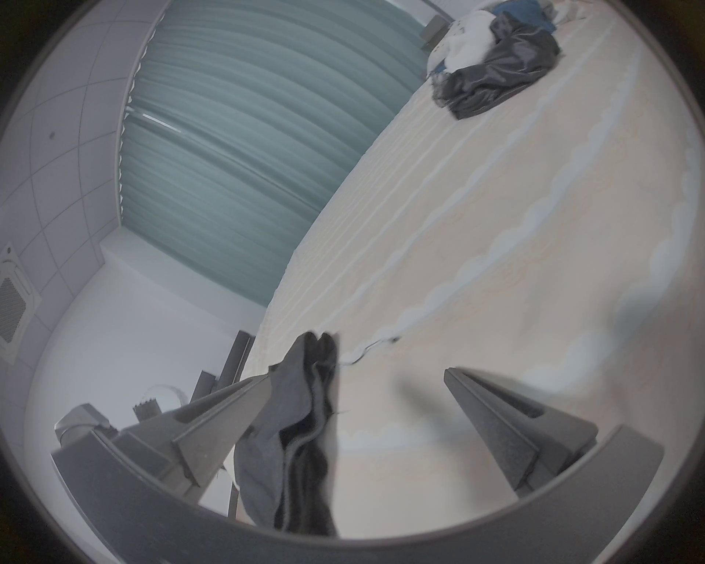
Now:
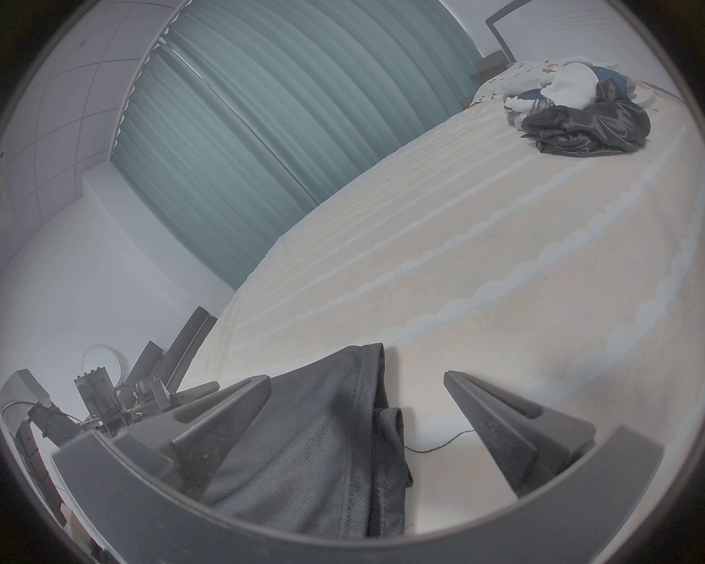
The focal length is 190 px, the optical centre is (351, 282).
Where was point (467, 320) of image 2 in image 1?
[378, 282]
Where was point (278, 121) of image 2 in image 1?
[262, 149]
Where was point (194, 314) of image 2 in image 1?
[237, 339]
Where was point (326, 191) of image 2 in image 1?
[325, 198]
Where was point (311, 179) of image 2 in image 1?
[308, 191]
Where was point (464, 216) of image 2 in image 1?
[393, 205]
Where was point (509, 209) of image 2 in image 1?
[419, 189]
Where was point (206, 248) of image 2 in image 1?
[233, 277]
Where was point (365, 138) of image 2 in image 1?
[343, 139]
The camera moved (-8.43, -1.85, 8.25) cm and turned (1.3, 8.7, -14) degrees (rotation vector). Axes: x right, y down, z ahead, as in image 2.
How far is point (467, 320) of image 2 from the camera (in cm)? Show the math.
Same point in image 1: (378, 282)
Lens distortion: too large to triangulate
Depth by eye ≈ 11.8 cm
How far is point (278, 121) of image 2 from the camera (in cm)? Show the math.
Same point in image 1: (262, 149)
Lens distortion: too large to triangulate
Depth by eye ≈ 107.9 cm
